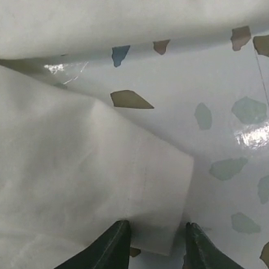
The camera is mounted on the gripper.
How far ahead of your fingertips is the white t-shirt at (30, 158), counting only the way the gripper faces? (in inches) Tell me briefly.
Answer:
0.3 inches more.
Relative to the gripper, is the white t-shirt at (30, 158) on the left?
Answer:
Yes.
